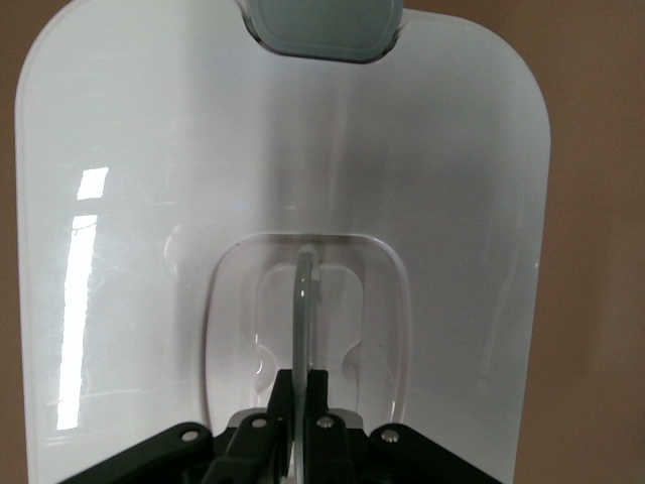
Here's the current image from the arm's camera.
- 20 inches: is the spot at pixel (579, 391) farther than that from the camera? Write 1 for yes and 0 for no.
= 0
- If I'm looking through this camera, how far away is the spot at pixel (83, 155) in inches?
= 6.6
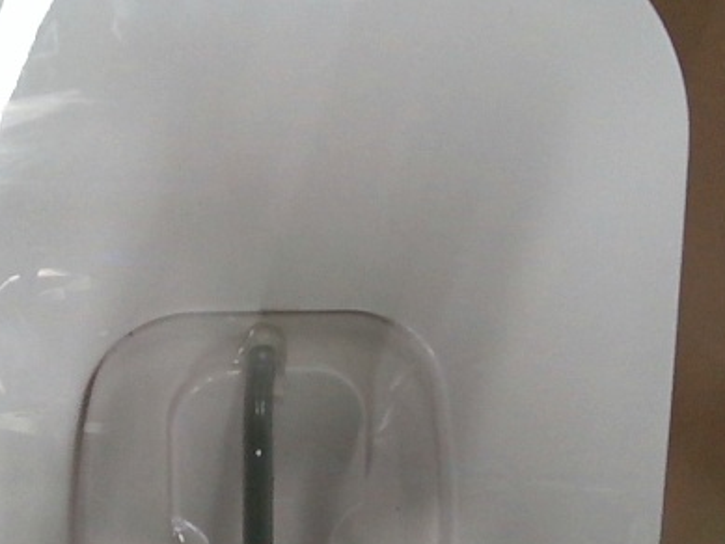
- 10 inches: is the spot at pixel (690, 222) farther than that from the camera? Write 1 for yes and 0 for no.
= 1
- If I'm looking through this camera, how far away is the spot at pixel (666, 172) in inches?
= 7.7
